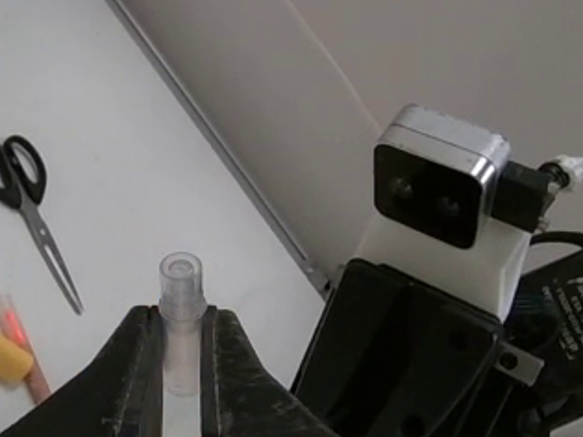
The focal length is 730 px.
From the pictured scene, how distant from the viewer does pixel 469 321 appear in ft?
0.825

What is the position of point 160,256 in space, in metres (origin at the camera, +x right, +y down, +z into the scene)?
(-0.122, 0.035, 0.659)

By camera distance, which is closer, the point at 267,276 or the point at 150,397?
the point at 150,397

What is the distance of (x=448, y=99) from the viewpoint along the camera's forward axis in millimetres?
786

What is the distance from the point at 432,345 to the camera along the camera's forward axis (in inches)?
9.94

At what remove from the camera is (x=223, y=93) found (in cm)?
86.8

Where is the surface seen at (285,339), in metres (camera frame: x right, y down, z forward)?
(-0.007, 0.125, 0.748)

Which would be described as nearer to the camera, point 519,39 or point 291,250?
point 519,39

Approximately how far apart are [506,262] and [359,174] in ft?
1.930

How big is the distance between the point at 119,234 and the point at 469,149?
17.14 inches

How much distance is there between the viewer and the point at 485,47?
758 millimetres

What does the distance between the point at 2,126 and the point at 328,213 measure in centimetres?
41.5

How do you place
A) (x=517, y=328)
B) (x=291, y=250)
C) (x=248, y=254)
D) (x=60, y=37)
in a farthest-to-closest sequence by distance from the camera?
(x=291, y=250) > (x=248, y=254) > (x=60, y=37) > (x=517, y=328)

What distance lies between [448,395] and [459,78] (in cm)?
58.3

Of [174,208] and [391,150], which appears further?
[174,208]

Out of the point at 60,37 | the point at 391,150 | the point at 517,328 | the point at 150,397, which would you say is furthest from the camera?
the point at 60,37

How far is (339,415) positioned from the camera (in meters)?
0.253

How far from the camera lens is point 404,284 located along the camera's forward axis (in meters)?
0.264

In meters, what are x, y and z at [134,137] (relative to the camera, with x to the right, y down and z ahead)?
(-0.158, -0.081, 0.716)

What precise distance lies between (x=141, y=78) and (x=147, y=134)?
0.081m

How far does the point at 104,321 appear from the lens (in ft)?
1.864

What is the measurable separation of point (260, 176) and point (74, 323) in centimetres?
39.2

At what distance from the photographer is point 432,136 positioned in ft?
0.845
